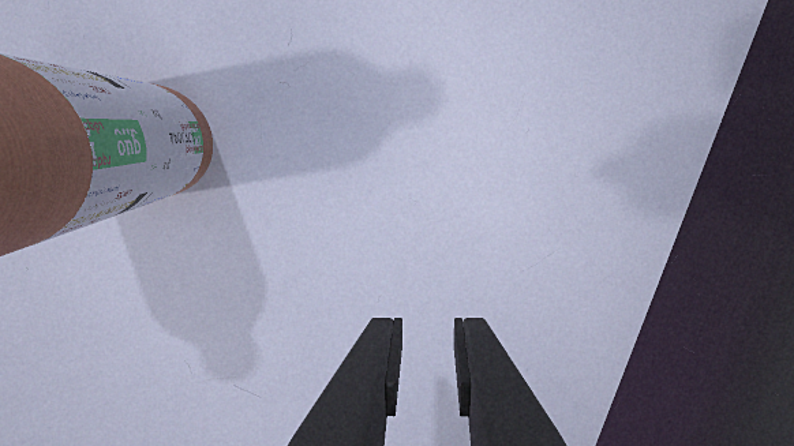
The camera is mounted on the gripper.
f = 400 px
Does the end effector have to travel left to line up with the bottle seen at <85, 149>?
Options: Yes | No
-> Yes
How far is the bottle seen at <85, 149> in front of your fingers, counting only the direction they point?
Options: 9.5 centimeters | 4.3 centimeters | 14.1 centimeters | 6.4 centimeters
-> 4.3 centimeters
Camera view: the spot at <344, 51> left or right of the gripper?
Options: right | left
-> left
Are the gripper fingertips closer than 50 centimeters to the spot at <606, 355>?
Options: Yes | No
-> Yes
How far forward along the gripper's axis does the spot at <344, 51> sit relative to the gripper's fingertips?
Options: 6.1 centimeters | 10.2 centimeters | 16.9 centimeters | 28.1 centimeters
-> 16.9 centimeters
